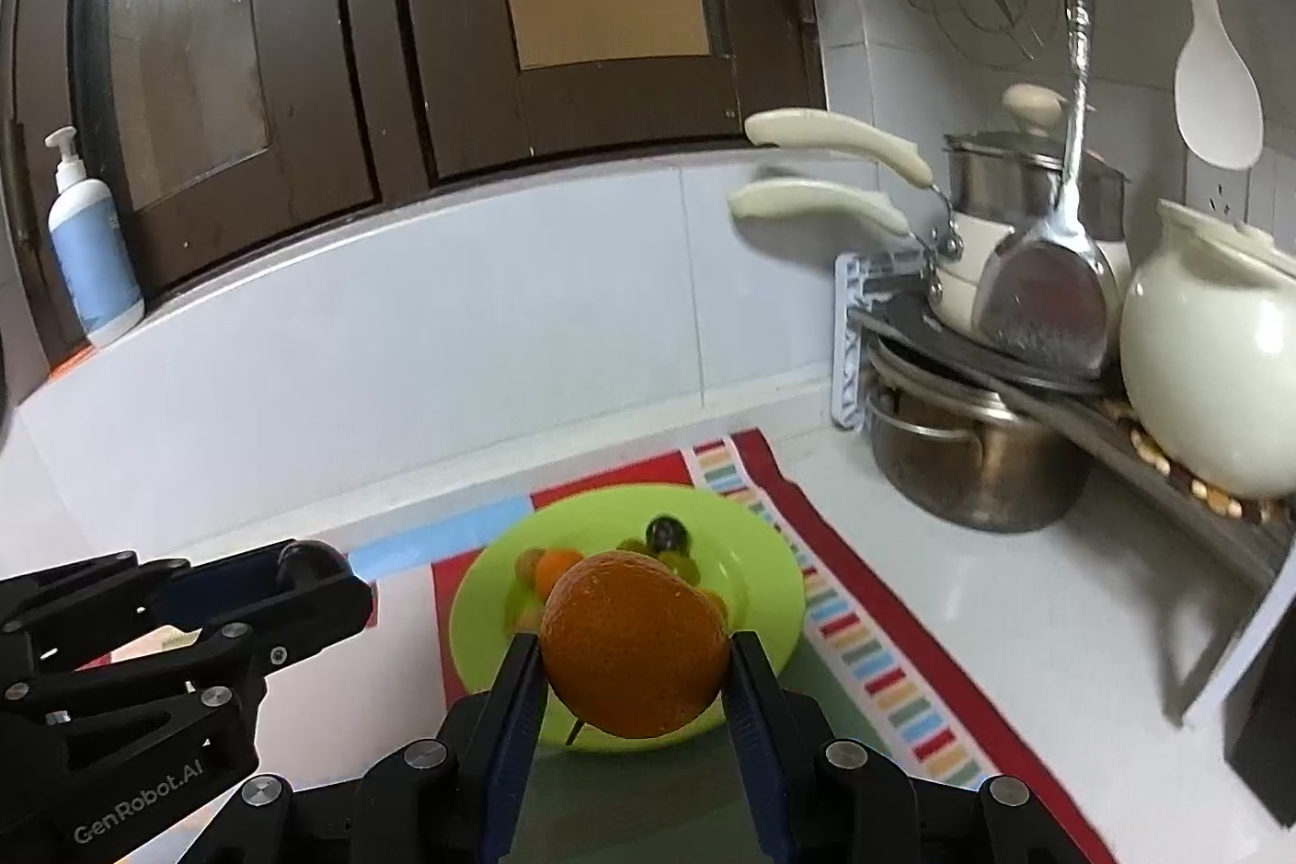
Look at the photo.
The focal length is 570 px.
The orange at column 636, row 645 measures 4 cm across.
